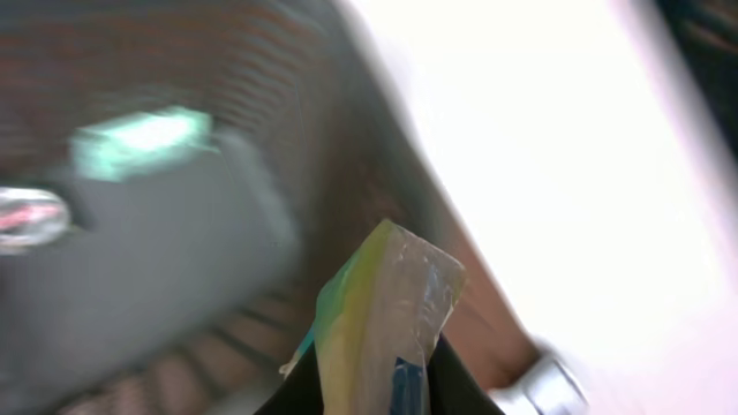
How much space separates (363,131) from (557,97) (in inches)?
11.84

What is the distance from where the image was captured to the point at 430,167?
703mm

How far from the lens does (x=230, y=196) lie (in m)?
0.50

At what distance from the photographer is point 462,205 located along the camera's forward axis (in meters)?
0.69

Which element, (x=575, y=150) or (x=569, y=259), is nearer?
(x=575, y=150)

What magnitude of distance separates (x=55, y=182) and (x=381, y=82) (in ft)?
1.65

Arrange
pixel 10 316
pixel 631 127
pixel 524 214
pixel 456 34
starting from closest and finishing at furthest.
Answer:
pixel 10 316 → pixel 631 127 → pixel 456 34 → pixel 524 214

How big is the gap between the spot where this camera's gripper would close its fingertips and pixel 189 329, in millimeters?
422

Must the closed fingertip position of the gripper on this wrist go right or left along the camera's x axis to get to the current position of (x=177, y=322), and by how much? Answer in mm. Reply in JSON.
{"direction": "left", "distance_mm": 227}

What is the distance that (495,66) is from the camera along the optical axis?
530 mm

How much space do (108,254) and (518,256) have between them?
1.972ft

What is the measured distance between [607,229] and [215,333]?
538 mm

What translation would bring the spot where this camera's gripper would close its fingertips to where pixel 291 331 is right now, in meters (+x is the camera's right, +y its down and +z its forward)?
(-0.108, 0.132, 0.408)

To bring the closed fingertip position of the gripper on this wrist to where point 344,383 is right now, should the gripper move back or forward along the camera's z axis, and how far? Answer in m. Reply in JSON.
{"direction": "back", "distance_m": 0.027}

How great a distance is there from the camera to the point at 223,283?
1.548 feet

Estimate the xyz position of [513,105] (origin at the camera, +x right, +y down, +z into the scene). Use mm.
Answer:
(204, -148, 536)

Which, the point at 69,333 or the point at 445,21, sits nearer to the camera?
the point at 69,333

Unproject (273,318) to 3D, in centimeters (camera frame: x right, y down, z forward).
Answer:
(-13.0, 14.7, 49.7)

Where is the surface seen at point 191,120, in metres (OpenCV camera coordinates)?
(-0.222, -0.109, 0.459)

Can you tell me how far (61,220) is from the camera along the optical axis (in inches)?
15.18

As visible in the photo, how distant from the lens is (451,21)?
21.46 inches

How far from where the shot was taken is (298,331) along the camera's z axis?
507 millimetres

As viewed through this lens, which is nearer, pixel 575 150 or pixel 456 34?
pixel 575 150

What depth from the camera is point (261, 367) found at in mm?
477

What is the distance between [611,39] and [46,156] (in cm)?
61.7

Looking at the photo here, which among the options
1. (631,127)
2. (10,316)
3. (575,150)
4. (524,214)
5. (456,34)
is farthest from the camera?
(524,214)

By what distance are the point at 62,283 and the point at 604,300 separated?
0.71 m
